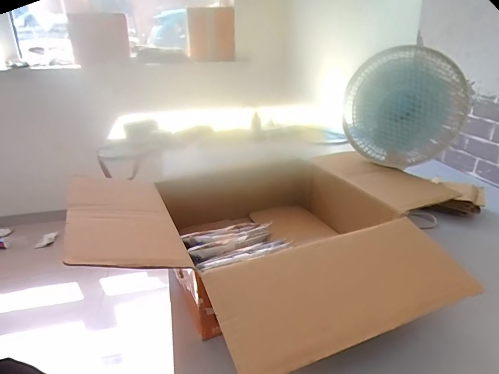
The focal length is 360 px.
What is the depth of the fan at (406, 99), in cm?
68.1
